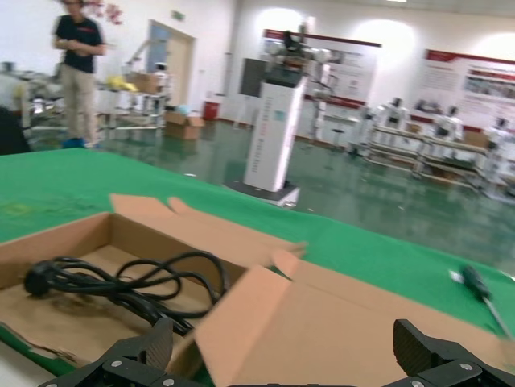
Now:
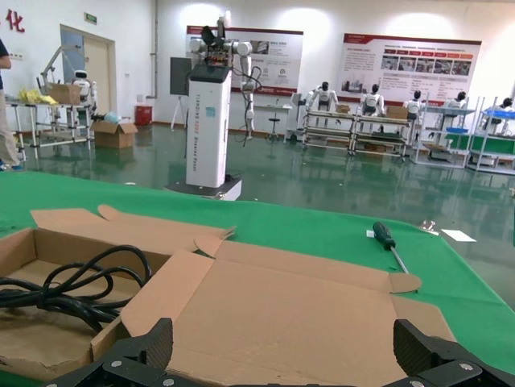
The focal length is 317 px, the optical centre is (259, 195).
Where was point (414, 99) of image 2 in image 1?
[496, 127]
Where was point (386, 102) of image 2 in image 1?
[463, 127]
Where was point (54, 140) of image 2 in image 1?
[128, 125]
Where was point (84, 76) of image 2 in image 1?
[164, 68]
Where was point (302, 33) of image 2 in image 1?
[381, 46]
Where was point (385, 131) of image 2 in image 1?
[458, 157]
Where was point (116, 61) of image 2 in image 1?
[193, 57]
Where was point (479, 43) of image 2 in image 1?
out of view
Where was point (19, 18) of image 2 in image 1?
[118, 12]
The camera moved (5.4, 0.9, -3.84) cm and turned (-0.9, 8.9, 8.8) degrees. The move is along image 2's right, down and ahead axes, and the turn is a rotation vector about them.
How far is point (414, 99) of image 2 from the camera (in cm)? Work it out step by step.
Same point in image 1: (496, 127)
Lens distortion: small
Without the rotation = (496, 127) rotated by (0.9, -8.9, -8.8) degrees = (416, 99)
Parallax in x = 416 - 414 = 2 px, too small to triangulate
Depth ≈ 629.7 cm
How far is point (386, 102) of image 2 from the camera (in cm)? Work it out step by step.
Same point in image 1: (463, 127)
Lens distortion: small
Without the rotation = (463, 127) rotated by (0.9, -8.9, -8.8) degrees = (388, 103)
Parallax in x = 388 - 386 = 2 px, too small to triangulate
Depth ≈ 641.4 cm
